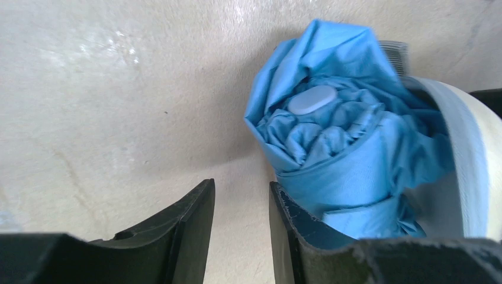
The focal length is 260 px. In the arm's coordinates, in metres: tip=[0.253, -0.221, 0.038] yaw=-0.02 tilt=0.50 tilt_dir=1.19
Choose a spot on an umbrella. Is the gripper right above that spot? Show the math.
Umbrella: at (354, 150)
Going straight down, the gripper lands at: (234, 162)
Gap right in the image ≈ 0.042 m
Gap up in the image ≈ 0.035 m
Image right, in the arm's axes = (cos(yaw), sin(yaw)) = (cos(-0.02), sin(-0.02)) = (1.000, -0.020)
Image up, in the arm's axes = (-sin(yaw), cos(yaw)) = (0.020, 1.000)
Move = gap right × image right + gap up × image up = 0.042 × (1.000, -0.020) + 0.035 × (0.020, 1.000) = (0.043, 0.034) m
Goal = tip + move = (0.253, -0.221) + (0.043, 0.034) = (0.296, -0.187) m
Length of the move = √(0.043² + 0.034²) = 0.055 m
Lined up (within 0.02 m)? 0.055 ≥ 0.02, so no
